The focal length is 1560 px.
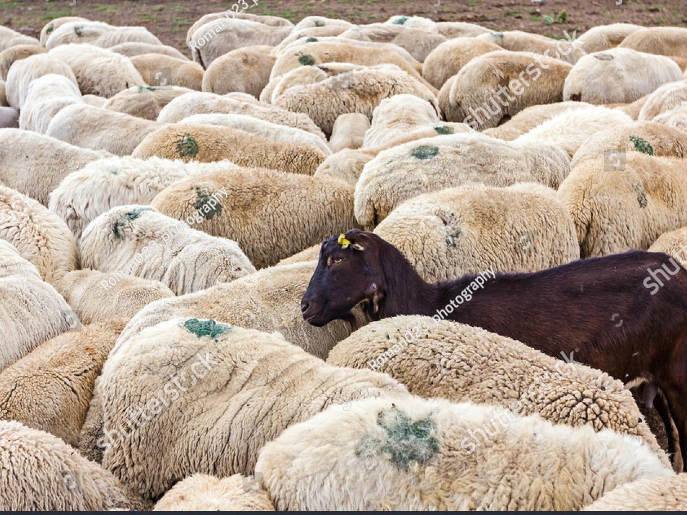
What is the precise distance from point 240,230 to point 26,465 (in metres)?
5.35

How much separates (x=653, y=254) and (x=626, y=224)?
6.92 ft

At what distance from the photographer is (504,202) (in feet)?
33.6

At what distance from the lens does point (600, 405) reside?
256 inches

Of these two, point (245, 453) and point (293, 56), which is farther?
point (293, 56)

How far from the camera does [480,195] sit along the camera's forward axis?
33.6 ft

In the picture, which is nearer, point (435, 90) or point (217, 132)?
point (217, 132)

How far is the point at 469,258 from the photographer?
9.86m

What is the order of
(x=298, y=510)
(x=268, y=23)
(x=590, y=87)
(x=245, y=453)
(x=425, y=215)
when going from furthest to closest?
(x=268, y=23) → (x=590, y=87) → (x=425, y=215) → (x=245, y=453) → (x=298, y=510)

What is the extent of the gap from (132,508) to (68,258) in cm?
492

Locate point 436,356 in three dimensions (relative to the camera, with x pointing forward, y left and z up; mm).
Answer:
(7377, -439, -467)

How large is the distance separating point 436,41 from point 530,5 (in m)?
16.8

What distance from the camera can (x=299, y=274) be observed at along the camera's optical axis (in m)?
9.12

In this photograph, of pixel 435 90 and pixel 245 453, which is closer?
pixel 245 453

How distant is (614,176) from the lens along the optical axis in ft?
35.8

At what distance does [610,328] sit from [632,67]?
10.8 metres

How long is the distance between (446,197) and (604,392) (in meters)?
3.78

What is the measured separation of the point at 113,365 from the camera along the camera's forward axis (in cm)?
751

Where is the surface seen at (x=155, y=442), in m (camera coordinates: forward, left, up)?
(6.98, 0.84, -0.83)

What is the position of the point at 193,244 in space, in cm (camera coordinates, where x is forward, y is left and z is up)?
(1034, 99, 8)

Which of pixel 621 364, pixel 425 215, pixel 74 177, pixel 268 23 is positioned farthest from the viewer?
pixel 268 23

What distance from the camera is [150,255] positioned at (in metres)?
10.5

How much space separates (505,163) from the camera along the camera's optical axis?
1193 cm
